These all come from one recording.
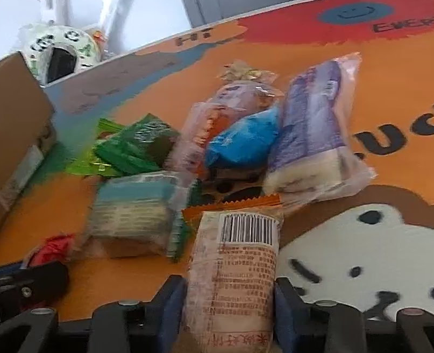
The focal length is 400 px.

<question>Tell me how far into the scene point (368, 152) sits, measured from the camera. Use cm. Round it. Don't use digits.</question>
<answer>twenty-three centimetres</answer>
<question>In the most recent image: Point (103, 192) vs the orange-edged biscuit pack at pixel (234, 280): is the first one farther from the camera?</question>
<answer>yep</answer>
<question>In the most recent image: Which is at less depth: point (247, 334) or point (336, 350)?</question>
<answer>point (336, 350)</answer>
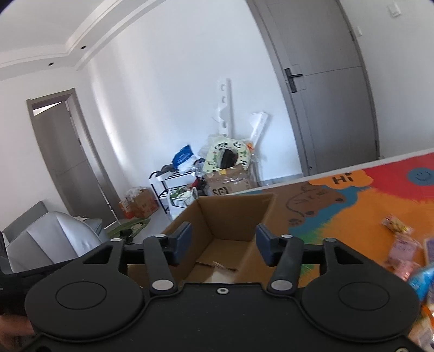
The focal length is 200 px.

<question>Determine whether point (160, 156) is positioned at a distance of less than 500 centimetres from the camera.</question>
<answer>yep</answer>
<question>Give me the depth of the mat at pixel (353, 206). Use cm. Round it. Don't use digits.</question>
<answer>thirty-three centimetres</answer>
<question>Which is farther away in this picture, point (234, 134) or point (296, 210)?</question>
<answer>point (234, 134)</answer>
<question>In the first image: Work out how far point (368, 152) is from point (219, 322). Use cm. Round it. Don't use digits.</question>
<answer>fifteen centimetres</answer>
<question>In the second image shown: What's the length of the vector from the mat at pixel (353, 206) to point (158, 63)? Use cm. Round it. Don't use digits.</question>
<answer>two hundred eleven centimetres</answer>
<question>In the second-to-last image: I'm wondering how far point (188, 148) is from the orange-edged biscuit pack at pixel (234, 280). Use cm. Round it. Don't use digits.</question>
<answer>thirteen centimetres</answer>
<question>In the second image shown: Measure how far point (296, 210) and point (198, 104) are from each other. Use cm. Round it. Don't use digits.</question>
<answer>one hundred seventy-one centimetres</answer>
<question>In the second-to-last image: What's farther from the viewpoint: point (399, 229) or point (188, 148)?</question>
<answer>point (188, 148)</answer>
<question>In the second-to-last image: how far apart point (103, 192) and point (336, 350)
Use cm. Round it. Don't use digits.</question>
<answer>nineteen centimetres</answer>
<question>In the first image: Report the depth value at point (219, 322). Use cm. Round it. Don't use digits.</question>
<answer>twelve centimetres</answer>
